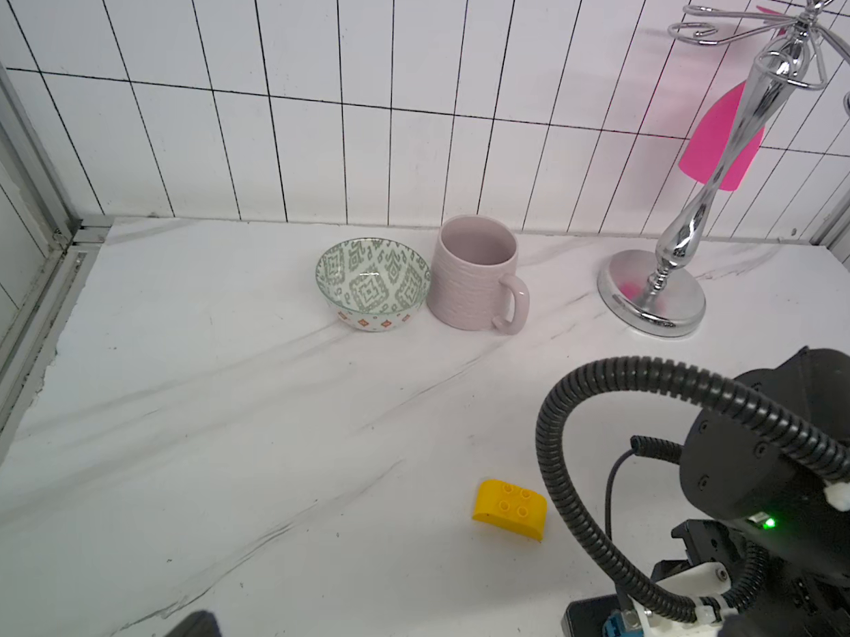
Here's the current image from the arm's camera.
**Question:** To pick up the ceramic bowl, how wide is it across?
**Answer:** roughly 11.6 cm

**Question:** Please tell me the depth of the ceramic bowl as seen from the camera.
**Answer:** roughly 52.2 cm

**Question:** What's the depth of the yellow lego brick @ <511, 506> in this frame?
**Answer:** roughly 38.8 cm

